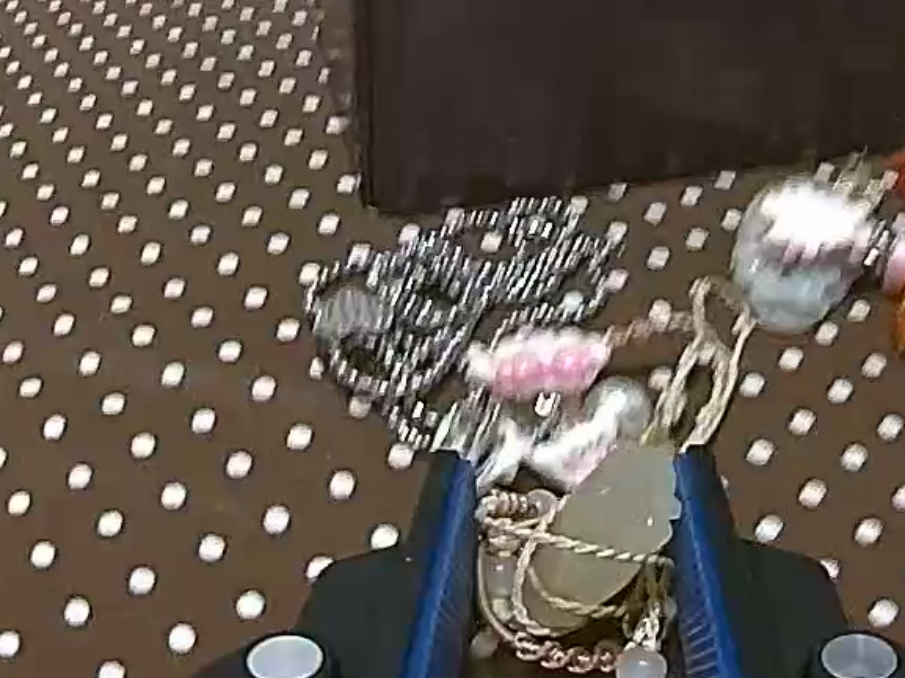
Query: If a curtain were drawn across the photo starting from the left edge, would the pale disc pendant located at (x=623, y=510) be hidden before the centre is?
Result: No
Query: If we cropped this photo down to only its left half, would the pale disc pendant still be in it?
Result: No
